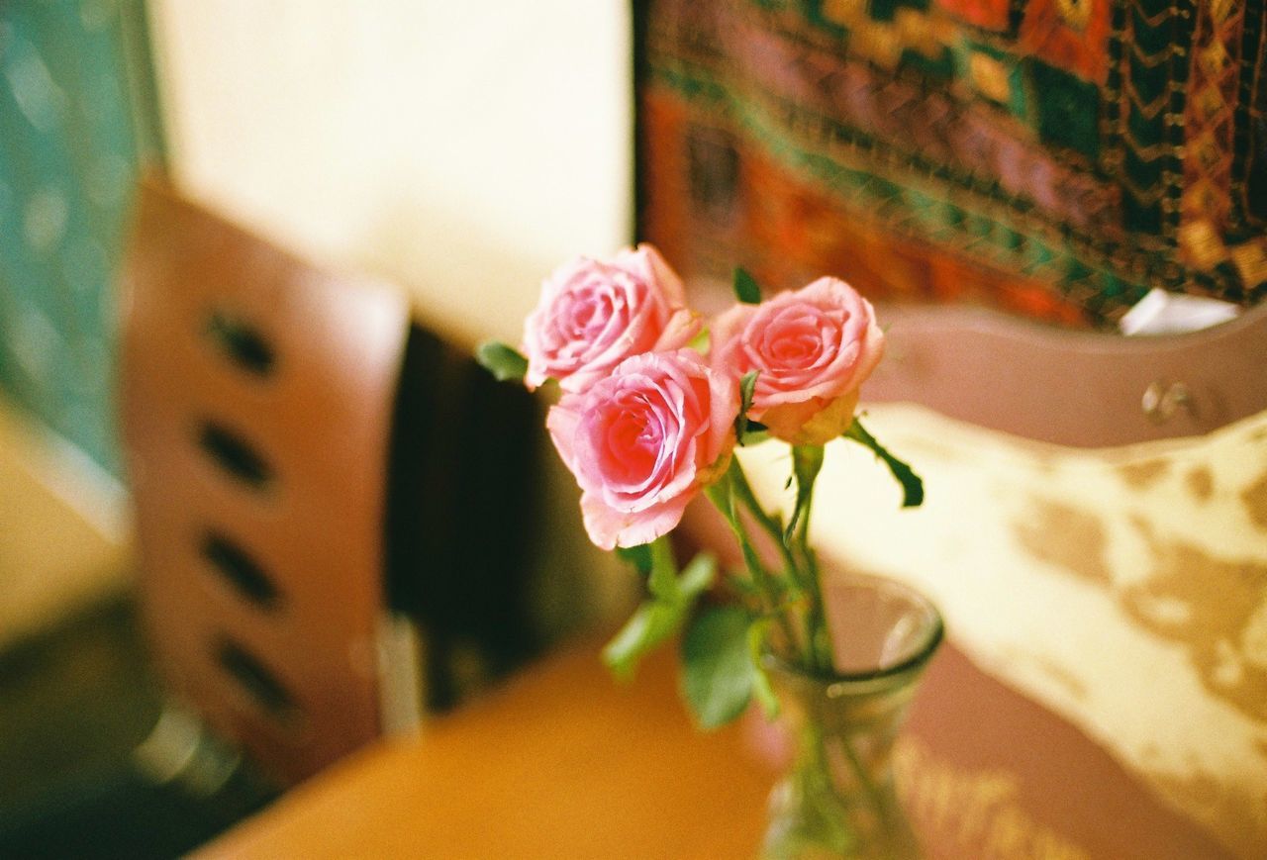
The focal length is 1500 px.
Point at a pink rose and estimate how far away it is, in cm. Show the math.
Pixel: (645, 443)
Endpoints: (587, 529), (704, 362)
Size in pixels = √((704 - 587)² + (529 - 362)²) = 204 px
Actual size ≈ 6.0 cm
Distance = focal length · actual size / size in pixels = 1500 · 6.0 / 204 = 44.1 cm
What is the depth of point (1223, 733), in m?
0.531
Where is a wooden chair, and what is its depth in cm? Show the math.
Pixel: (262, 485)
Endpoints: (217, 217), (308, 774)
Size in pixels = √((308 - 217)² + (774 - 217)²) = 564 px
Actual size ≈ 33.7 cm
Distance = focal length · actual size / size in pixels = 1500 · 33.7 / 564 = 89.6 cm
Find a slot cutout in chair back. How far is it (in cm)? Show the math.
Pixel: (257, 680)
Endpoints: (218, 643), (295, 718)
Size in pixels = √((295 - 218)² + (718 - 643)²) = 107 px
Actual size ≈ 7.0 cm
Distance = focal length · actual size / size in pixels = 1500 · 7.0 / 107 = 98.1 cm
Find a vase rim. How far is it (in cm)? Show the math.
Pixel: (883, 669)
Endpoints: (784, 670), (940, 615)
Size in pixels = √((940 - 784)² + (670 - 615)²) = 165 px
Actual size ≈ 5.6 cm
Distance = focal length · actual size / size in pixels = 1500 · 5.6 / 165 = 50.9 cm
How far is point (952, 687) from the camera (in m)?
0.623
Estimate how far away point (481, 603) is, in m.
0.903
